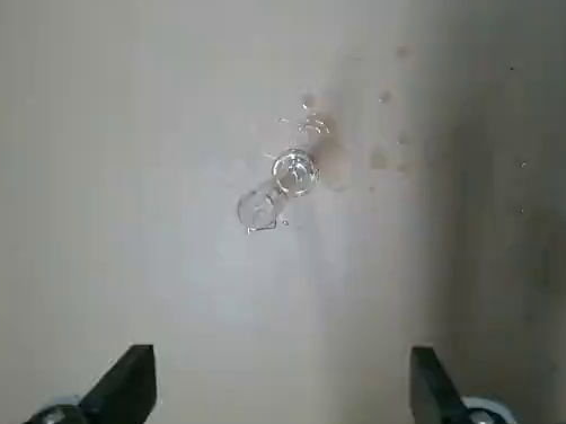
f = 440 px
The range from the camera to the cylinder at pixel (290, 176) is 56 cm.
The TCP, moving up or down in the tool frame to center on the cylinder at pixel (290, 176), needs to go 4 cm up.
